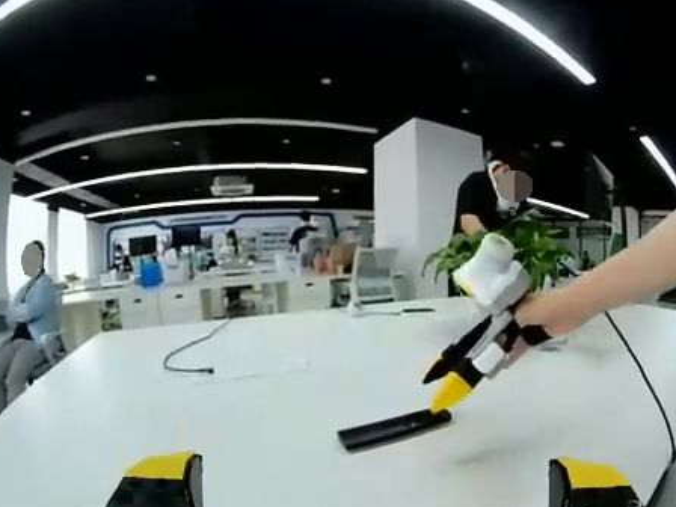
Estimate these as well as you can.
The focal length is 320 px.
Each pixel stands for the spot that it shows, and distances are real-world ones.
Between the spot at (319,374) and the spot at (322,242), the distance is 301cm.
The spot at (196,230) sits 521cm from the camera.
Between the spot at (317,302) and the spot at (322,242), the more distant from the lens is the spot at (322,242).
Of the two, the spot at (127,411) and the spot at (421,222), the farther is the spot at (421,222).
